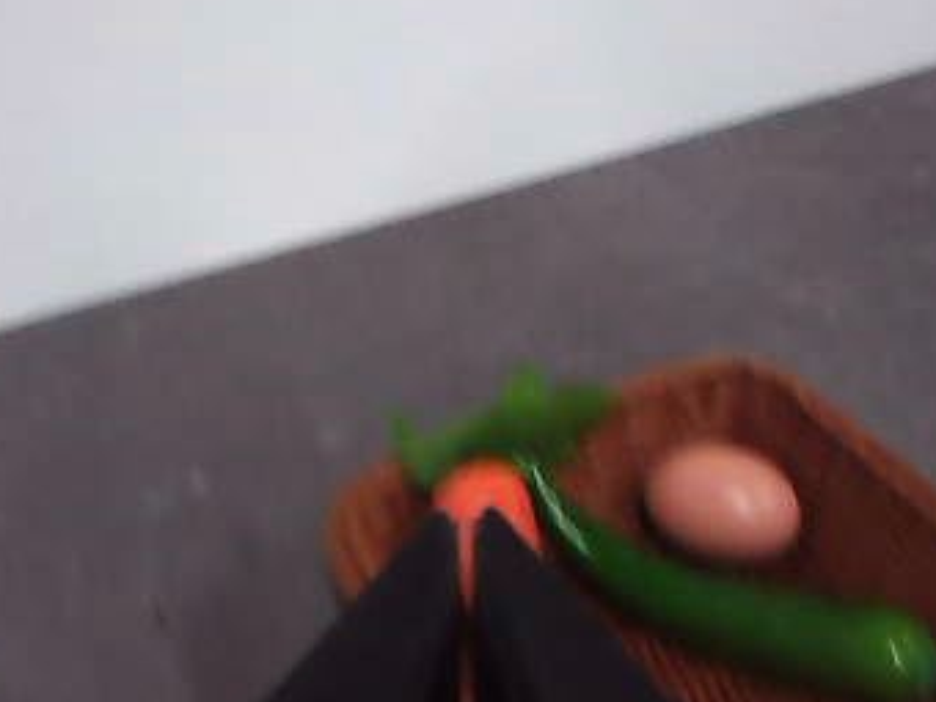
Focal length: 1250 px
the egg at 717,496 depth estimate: 47.8 cm
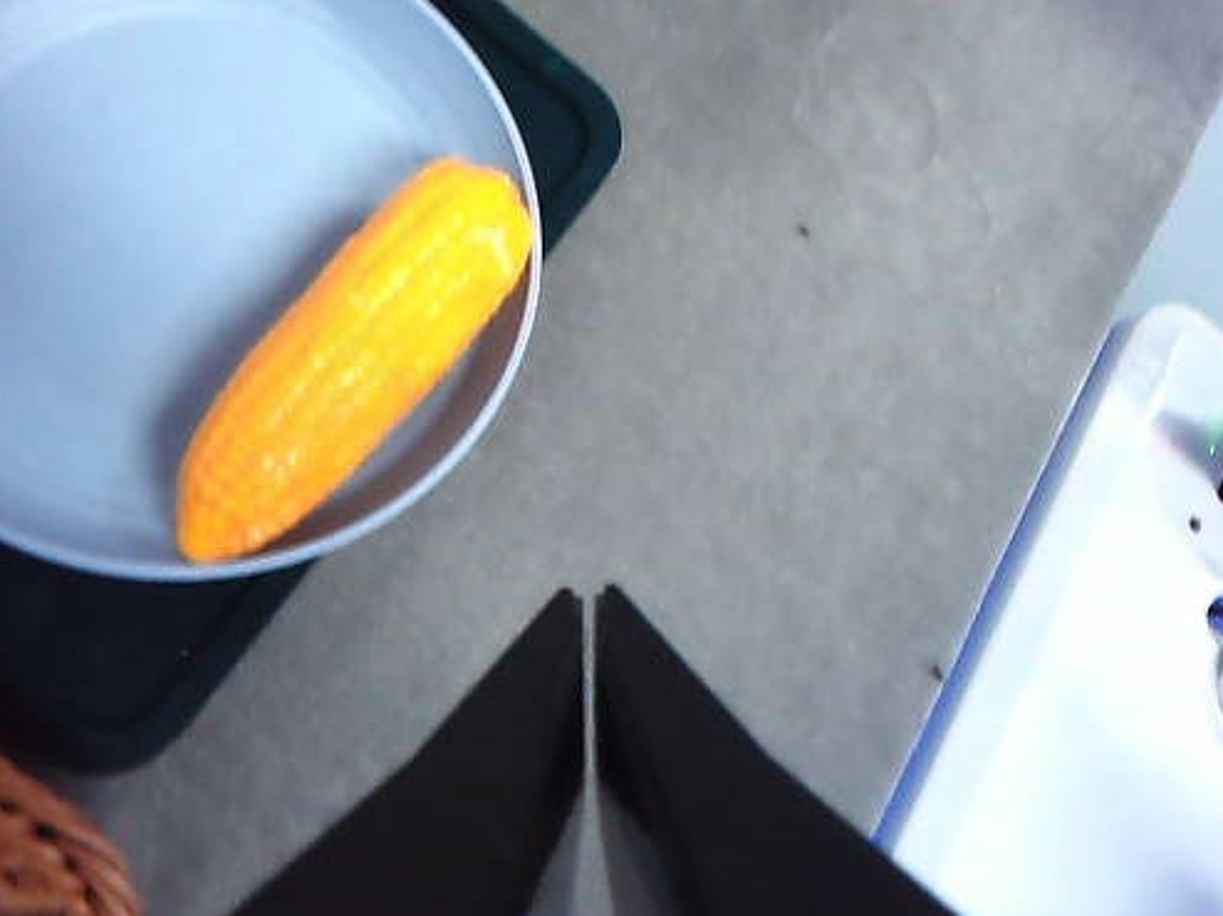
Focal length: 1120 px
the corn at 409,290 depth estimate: 31.4 cm
